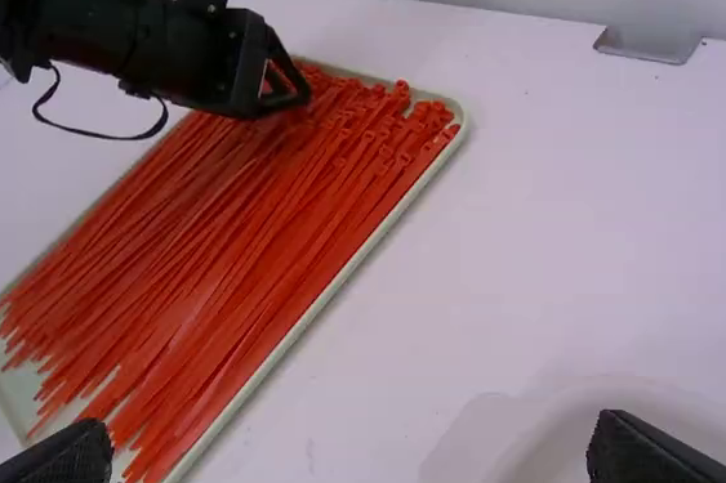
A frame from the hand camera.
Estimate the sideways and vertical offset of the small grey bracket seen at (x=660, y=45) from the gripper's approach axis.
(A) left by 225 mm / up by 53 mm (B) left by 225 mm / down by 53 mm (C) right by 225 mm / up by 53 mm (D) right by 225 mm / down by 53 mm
(C) right by 225 mm / up by 53 mm
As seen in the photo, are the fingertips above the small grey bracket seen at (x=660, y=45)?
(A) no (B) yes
(A) no
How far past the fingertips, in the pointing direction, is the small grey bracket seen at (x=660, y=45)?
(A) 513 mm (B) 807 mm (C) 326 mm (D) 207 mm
(C) 326 mm
